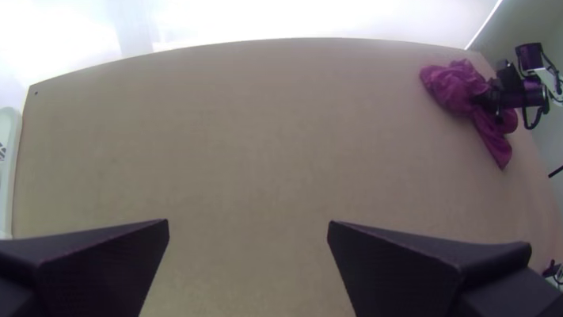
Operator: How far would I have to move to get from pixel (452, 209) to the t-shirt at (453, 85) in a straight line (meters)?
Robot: 0.261
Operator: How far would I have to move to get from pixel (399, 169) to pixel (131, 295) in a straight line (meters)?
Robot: 0.395
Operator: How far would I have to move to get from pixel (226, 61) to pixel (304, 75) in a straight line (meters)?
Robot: 0.129
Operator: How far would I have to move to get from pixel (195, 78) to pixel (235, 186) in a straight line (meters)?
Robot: 0.186
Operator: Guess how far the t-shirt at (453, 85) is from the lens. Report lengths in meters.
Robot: 0.475
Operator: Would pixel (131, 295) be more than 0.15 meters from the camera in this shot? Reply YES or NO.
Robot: NO
